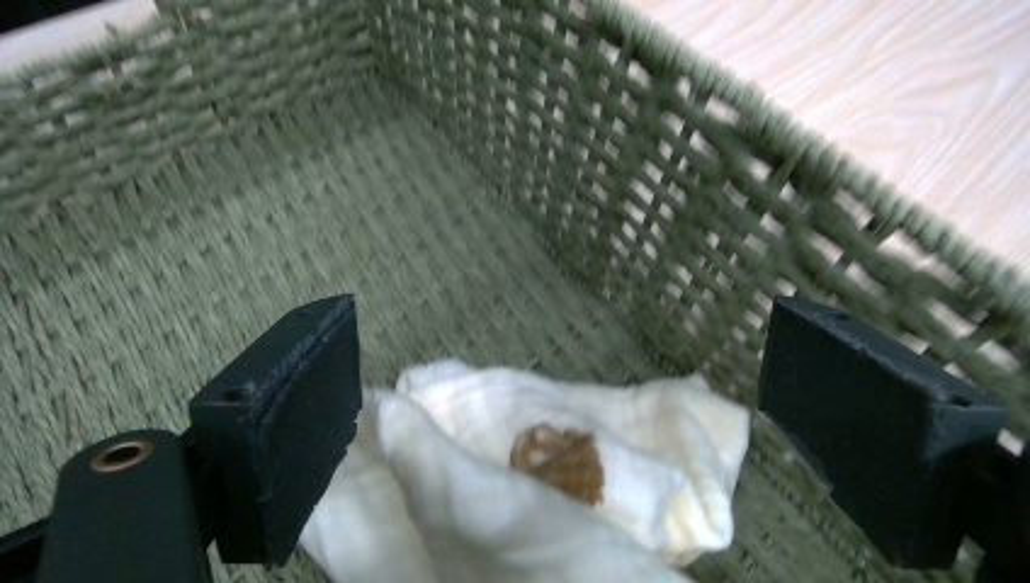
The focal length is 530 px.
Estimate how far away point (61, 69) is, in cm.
20.4
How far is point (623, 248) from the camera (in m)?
0.195
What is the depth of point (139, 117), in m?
0.233
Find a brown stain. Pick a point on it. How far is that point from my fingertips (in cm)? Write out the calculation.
Where the fingertips would meet: at (560, 326), depth: about 11.4 cm
Brown stain: at (557, 462), depth: about 15.9 cm
Forward = object depth - fingertip depth = 15.9 - 11.4 = 4.5 cm
Right of the fingertips: about 0.3 cm
Down from the fingertips: about 4.4 cm
Distance = sqrt(forward^2 + right^2 + down^2) = sqrt(4.5^2 + 0.3^2 + 4.4^2) = 6.3 cm
